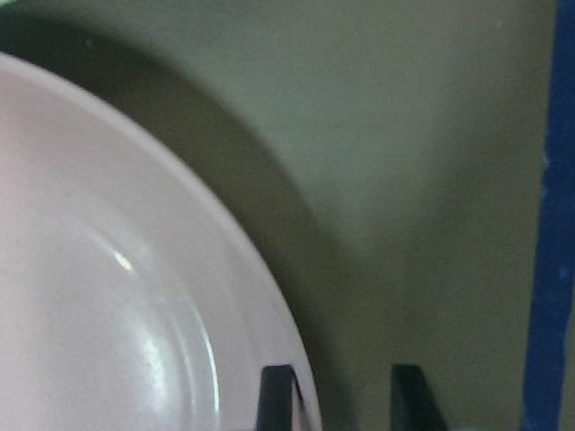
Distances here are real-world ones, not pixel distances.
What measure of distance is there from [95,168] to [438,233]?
0.09m

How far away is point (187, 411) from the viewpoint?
170mm

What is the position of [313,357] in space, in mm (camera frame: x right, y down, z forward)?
(7, 38, 170)

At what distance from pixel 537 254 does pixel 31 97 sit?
0.13 m

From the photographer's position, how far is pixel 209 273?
15.5 cm

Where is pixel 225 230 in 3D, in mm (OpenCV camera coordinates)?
(-15, 4, 151)

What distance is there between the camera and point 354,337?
0.17 metres

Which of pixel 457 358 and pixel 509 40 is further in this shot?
pixel 457 358

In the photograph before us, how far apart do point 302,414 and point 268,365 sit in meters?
0.01

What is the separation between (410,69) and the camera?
144mm

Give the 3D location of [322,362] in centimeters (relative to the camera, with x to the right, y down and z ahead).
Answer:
(1.0, 4.0, 17.0)

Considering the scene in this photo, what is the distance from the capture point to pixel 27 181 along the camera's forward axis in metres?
0.16

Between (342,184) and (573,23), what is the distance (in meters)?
0.06

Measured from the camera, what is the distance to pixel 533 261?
153mm

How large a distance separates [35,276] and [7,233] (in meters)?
0.01

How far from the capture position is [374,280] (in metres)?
0.16

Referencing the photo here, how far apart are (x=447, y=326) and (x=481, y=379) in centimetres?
1.8

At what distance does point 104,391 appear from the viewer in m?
0.17

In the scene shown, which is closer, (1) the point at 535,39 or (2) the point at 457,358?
(1) the point at 535,39

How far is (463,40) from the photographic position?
0.14m

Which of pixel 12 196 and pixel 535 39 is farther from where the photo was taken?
pixel 12 196
